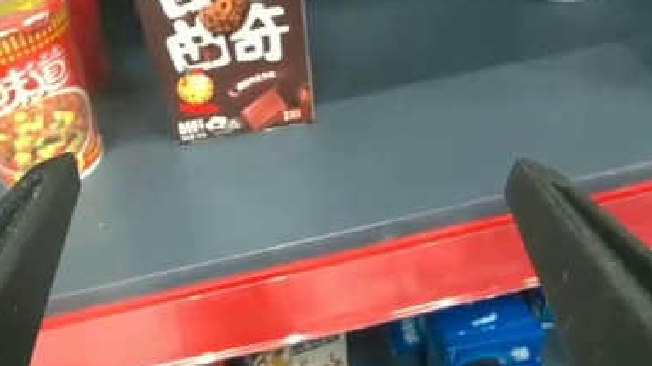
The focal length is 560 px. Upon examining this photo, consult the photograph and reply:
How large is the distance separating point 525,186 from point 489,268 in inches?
7.23

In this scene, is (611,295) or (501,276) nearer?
(611,295)

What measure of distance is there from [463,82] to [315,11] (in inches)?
6.59

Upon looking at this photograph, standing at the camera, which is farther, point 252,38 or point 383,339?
point 383,339

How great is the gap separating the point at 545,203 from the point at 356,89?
11.14 inches

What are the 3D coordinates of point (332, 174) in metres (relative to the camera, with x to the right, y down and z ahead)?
(0.002, -0.004, 0.315)

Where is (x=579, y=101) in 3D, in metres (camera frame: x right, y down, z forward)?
(0.149, -0.048, 0.364)

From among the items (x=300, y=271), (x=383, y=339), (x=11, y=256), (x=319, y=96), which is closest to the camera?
(x=11, y=256)

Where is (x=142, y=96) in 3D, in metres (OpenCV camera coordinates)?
(-0.133, -0.062, 0.393)

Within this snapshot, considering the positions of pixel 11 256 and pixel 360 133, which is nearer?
pixel 11 256

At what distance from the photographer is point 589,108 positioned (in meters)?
0.357

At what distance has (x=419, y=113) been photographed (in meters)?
0.361

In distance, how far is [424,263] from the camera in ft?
0.937

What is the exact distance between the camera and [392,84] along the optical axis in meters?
0.390

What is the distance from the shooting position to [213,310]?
262 millimetres

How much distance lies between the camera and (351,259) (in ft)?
0.903

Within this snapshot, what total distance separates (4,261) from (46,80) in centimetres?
22.6

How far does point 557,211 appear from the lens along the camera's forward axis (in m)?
0.109

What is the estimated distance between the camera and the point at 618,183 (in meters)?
0.310

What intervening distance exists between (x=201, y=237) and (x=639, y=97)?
27.2 cm

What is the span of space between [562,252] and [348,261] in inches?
6.82

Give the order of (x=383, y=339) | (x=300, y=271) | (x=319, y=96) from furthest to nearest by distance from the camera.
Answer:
(x=383, y=339) > (x=319, y=96) > (x=300, y=271)

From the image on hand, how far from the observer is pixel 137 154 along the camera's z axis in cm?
33.9
